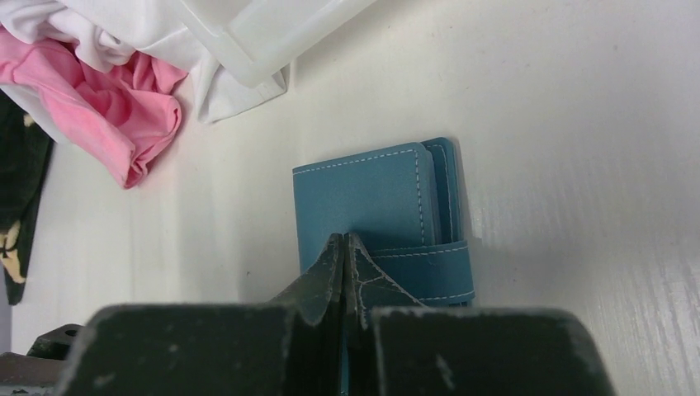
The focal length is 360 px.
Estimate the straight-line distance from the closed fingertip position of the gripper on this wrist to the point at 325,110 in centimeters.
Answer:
6.5

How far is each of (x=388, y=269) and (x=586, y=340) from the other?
0.10 meters

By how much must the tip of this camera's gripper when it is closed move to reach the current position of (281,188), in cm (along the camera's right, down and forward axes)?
(-3.3, -2.2, 3.9)

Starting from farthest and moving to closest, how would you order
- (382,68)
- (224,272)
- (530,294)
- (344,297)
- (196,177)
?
1. (196,177)
2. (224,272)
3. (382,68)
4. (530,294)
5. (344,297)

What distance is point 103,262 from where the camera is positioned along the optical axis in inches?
12.59

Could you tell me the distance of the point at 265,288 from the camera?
7.64 inches

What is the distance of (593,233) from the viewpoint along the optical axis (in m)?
0.11

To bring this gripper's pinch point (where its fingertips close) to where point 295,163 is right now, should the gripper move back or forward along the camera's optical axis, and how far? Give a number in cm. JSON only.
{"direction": "forward", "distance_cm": 3.4}

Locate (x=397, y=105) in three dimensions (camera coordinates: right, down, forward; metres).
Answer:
(0.021, -0.039, 0.149)

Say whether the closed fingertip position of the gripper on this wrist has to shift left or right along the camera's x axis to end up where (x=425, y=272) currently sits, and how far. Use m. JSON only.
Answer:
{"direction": "right", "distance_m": 0.029}

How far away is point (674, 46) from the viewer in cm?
9.9

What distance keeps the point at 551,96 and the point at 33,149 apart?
1.846 feet

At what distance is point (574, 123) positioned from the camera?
4.42 inches

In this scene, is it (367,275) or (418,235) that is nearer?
(367,275)

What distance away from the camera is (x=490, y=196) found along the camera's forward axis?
0.415ft

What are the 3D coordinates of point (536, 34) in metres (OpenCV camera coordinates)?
(0.063, -0.056, 0.119)

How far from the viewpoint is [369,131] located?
157 mm

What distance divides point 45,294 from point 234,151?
38.2 cm

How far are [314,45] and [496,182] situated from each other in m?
0.11

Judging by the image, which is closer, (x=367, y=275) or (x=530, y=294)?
(x=367, y=275)

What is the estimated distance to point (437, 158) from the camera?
0.443 feet

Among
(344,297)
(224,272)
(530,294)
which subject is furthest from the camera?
(224,272)

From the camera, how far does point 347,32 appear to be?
0.544 ft

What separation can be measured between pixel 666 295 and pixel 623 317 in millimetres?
12

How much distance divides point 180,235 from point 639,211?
0.25 meters

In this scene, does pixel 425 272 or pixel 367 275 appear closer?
pixel 367 275

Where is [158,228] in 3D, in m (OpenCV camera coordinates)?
(-0.141, 0.022, 0.264)
